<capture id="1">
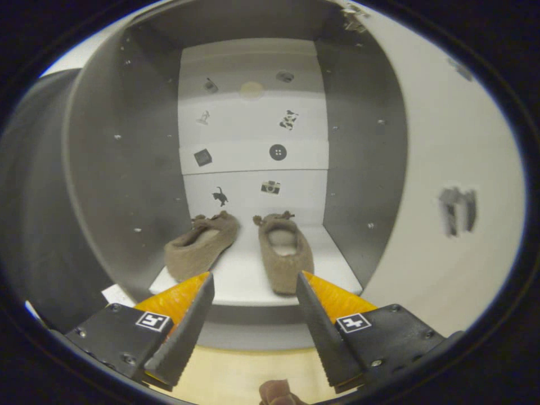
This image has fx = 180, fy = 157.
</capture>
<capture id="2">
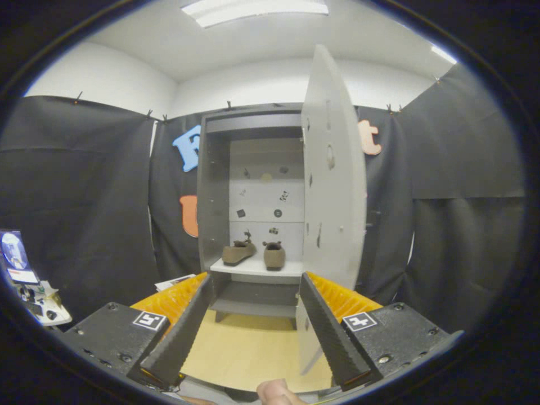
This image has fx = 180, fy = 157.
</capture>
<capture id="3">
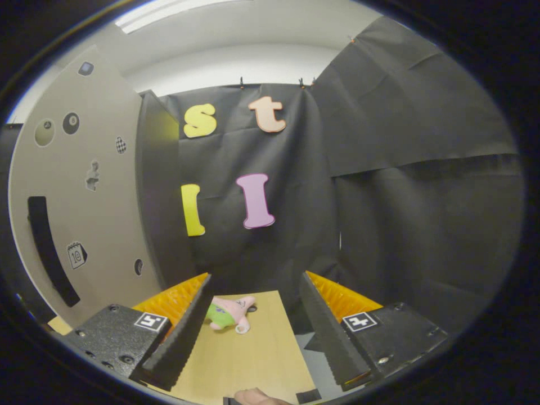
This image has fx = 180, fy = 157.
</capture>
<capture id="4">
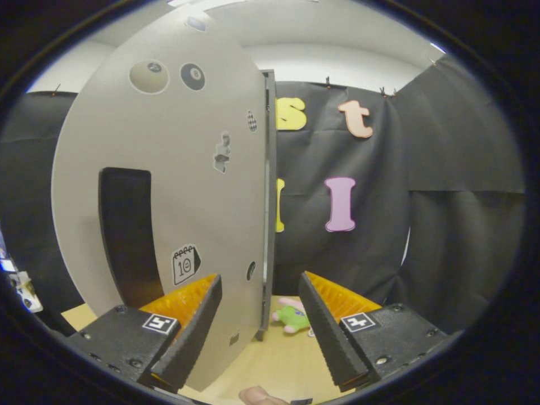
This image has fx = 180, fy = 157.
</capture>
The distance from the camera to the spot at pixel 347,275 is 90.5 cm.
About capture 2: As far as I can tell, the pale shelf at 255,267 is 62.7 cm from the camera.
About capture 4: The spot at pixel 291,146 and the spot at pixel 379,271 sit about 98.0 cm from each other.
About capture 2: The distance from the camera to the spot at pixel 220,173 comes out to 75.4 cm.
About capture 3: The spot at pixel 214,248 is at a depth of 94.2 cm.
